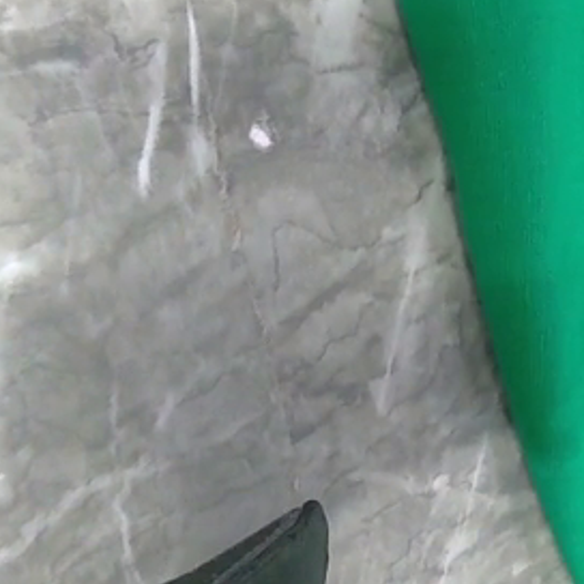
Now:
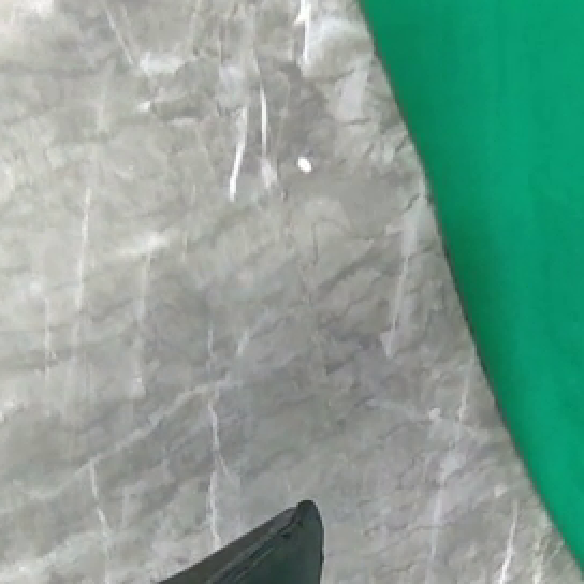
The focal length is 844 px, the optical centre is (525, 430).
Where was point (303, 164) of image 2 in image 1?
[259, 136]
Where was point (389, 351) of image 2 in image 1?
[382, 405]
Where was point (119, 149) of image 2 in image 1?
out of view
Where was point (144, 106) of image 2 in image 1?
out of view
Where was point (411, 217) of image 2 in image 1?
[420, 214]
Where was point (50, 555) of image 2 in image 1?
out of view
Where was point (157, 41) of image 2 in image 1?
out of view
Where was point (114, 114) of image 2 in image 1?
out of view
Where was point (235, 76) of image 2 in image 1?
out of view
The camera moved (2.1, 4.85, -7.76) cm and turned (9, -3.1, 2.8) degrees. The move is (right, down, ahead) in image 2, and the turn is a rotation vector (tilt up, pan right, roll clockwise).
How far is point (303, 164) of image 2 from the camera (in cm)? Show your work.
Same point in image 1: (259, 136)
Lens distortion: small
With the camera's turn undone = (259, 136) rotated by (-9, 3.1, -2.8) degrees = (308, 293)
Shift in y = 293 - 164 = 129 px
Pixels from centre = 293 - 430 = -137 px
Depth = (focal length × move down - pixels from centre × move ahead) / shift = (844 × 4.85 - (-137) × (-7.76)) / 129 = (4093.4 - 1063.12) / 129 = 3030.28 / 129 = 23.5 cm
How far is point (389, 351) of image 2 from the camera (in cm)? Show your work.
Same point in image 1: (382, 405)
Lens distortion: small
With the camera's turn undone = (382, 405) rotated by (-9, 3.1, -2.8) degrees = (430, 544)
Shift in y = 544 - 351 = 193 px
Pixels from centre = 544 - 430 = 114 px
Depth = (focal length × move down - pixels from centre × move ahead) / shift = (844 × 4.85 - 114 × (-7.76)) / 193 = (4093.4 - (-884.64)) / 193 = 4978.04 / 193 = 25.8 cm
